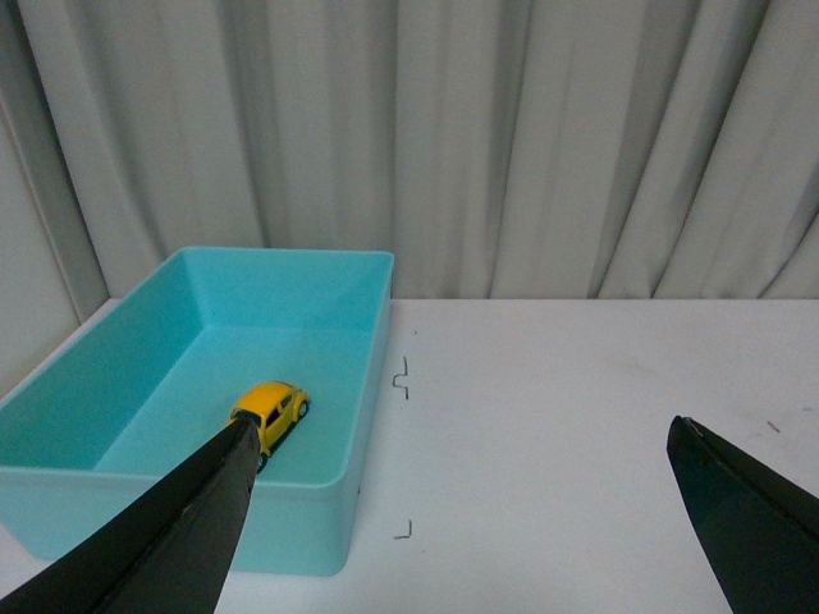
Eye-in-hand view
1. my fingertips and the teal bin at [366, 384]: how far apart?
approx. 273 mm
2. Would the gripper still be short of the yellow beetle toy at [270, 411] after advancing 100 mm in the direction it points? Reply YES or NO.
YES
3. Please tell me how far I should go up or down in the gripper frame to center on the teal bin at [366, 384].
down 160 mm
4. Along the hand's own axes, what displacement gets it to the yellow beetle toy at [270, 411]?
left 118 mm / down 198 mm / forward 233 mm
